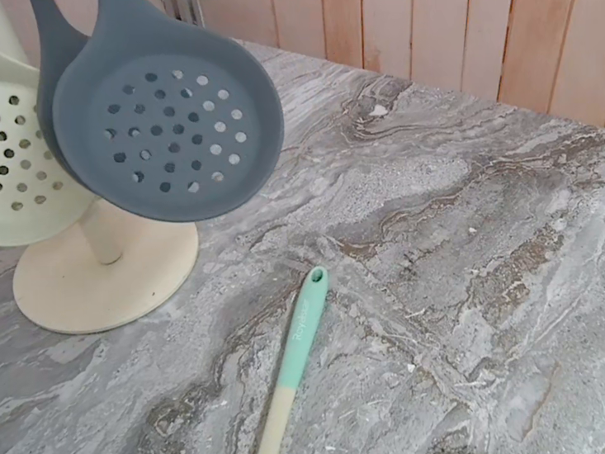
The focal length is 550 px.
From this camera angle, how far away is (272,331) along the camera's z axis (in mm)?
431

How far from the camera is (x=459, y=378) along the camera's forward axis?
1.255ft

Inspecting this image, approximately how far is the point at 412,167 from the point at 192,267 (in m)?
0.218

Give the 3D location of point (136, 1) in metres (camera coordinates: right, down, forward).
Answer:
(-0.084, -0.113, 0.320)

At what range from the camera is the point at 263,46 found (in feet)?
2.337

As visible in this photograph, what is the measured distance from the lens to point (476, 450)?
1.138 ft

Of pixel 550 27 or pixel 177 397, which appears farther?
pixel 550 27

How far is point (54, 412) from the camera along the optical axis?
0.414 metres

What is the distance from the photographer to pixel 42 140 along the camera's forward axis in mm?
368

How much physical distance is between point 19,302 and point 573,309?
1.389 feet

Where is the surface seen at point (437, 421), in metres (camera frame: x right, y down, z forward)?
(0.092, 0.122, 0.365)

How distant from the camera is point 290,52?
2.291ft

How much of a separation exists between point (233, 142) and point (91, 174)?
0.079 meters

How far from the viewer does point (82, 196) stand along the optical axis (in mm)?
381

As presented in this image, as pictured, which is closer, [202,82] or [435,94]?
[202,82]

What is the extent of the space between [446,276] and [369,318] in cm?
7.3

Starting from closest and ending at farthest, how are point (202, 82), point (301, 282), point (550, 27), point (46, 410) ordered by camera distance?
point (202, 82), point (46, 410), point (301, 282), point (550, 27)

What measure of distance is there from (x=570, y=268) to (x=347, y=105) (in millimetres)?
297

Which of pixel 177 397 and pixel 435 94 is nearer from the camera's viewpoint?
pixel 177 397

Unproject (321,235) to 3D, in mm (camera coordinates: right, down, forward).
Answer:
(21, 7, 489)

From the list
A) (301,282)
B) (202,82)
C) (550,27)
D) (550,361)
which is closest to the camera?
(202,82)

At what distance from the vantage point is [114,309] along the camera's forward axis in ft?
1.501

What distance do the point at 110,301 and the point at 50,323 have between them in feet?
0.133
